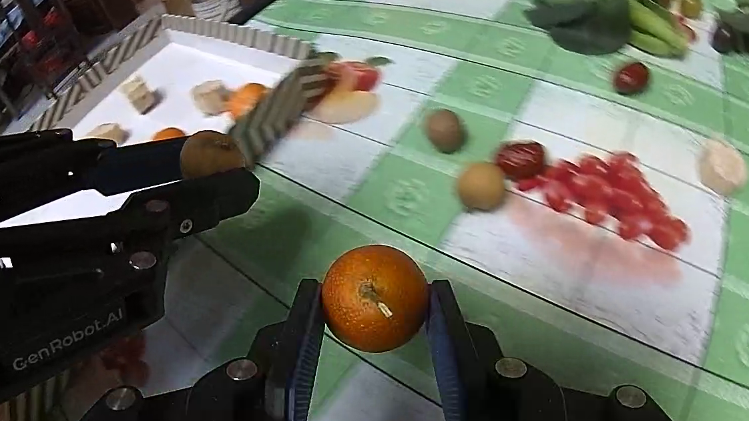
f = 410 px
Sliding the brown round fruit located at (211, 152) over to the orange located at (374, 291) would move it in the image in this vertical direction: down.
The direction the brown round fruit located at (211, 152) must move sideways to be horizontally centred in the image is right.
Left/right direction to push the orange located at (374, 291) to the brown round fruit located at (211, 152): left.
